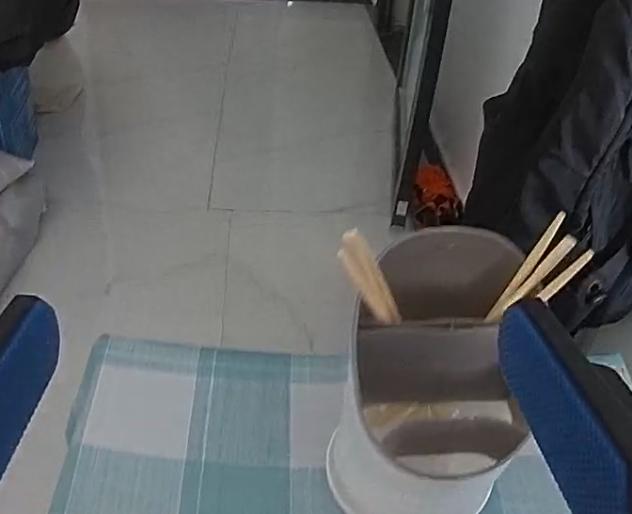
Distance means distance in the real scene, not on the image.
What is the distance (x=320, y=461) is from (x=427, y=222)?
33.88 inches

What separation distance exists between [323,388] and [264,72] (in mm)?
1507

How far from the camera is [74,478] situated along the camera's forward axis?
35.5cm

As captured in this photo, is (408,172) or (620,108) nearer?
(620,108)

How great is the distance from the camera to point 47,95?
1.437 meters

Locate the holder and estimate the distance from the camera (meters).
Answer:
(419,411), 0.316 meters

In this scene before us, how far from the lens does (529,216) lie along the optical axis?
1.774 ft

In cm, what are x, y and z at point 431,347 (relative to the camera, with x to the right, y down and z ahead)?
(6.3, 5.1, 31.3)

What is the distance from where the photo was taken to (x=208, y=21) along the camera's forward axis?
2058 millimetres

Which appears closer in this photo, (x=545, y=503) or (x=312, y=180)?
(x=545, y=503)

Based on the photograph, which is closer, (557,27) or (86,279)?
(557,27)

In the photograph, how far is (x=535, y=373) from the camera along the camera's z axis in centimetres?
10.1

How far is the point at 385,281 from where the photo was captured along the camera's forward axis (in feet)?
1.015

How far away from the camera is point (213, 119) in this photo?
60.35 inches

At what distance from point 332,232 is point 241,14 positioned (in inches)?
52.21

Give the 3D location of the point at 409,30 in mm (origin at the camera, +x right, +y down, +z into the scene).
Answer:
(264, -610, 1489)

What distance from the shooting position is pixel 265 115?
5.144 ft

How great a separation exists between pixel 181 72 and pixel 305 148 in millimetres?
558

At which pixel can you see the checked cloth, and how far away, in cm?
(183, 499), 36.1 cm
